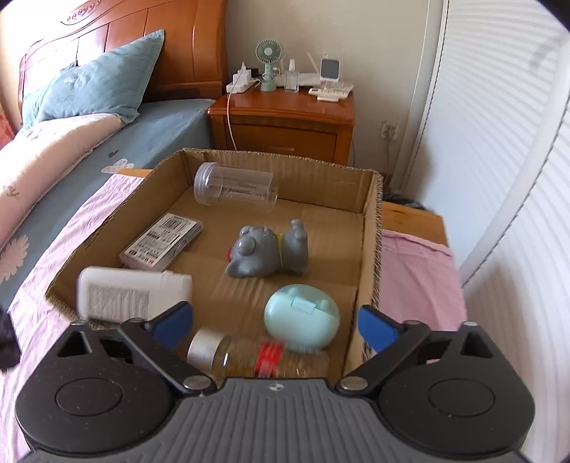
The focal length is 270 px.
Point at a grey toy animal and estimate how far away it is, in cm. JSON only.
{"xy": [262, 253], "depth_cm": 21.7}
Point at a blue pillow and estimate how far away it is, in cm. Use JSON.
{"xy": [111, 82], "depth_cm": 70.3}
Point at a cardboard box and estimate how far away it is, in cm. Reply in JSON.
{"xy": [337, 201], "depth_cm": 31.1}
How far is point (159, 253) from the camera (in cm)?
24.8
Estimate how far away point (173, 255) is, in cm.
25.6
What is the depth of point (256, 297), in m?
0.233
